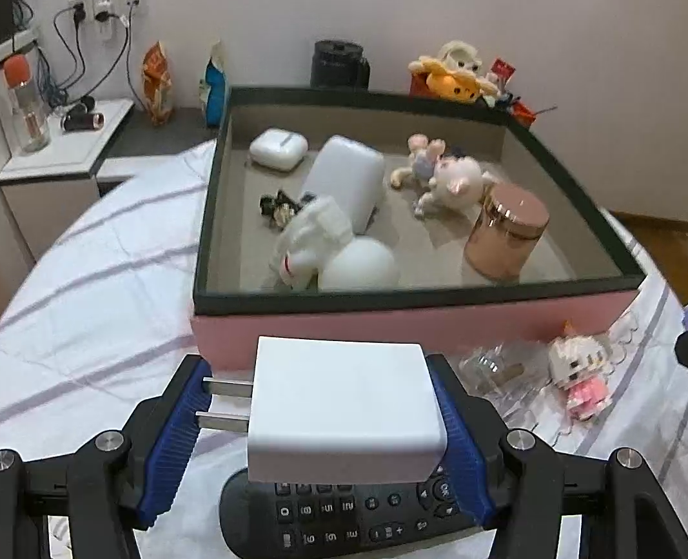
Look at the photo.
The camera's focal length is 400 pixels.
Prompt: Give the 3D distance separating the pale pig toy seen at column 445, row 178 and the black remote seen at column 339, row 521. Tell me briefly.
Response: Around 9.0 inches, point to point.

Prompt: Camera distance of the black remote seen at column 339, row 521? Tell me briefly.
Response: Its depth is about 5.6 inches.

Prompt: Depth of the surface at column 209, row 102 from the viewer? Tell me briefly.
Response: Somewhere near 35.5 inches.

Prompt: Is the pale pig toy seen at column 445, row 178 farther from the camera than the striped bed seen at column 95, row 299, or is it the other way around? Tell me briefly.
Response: the pale pig toy

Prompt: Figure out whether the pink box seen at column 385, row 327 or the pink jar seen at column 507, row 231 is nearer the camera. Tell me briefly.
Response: That's the pink box.

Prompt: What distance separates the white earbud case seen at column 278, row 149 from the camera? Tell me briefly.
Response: Around 11.9 inches.

